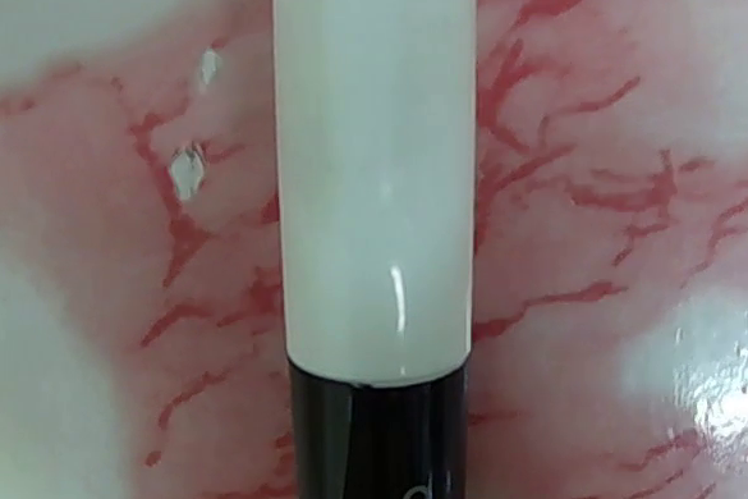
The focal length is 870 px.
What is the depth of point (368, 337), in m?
0.063
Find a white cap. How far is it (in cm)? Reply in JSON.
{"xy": [375, 31], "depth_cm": 5.7}
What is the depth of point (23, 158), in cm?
7.7
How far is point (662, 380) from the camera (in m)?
0.077
